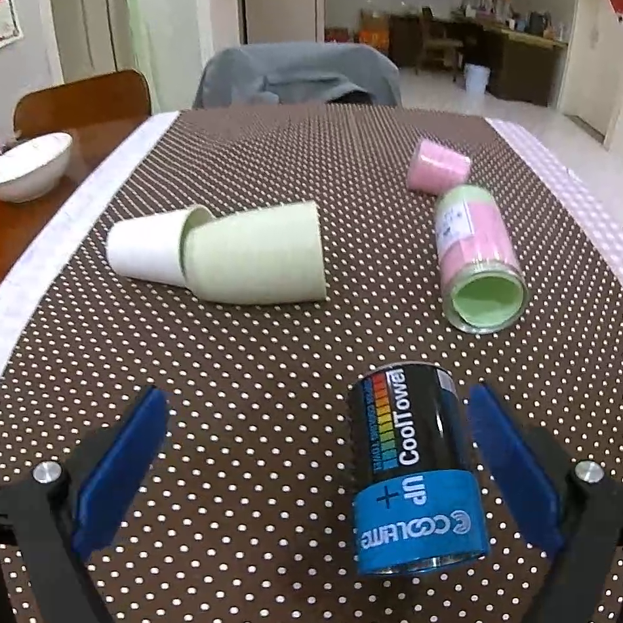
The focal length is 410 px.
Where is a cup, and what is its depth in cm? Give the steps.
Location: (263, 254)
Opposite edges: (247, 211), (258, 304)
Apparent size = sqrt((258 - 247)^2 + (304 - 211)^2) = 94 px
Real size ≈ 7.1 cm
Depth = focal length * real size / apparent size = 410 * 7.1 / 94 = 31.0 cm
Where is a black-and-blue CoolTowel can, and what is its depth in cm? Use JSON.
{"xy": [419, 521], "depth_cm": 14.8}
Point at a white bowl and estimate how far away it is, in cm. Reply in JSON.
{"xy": [33, 174], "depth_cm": 46.2}
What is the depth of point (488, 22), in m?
3.423
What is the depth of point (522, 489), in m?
0.075
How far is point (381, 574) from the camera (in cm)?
17.6
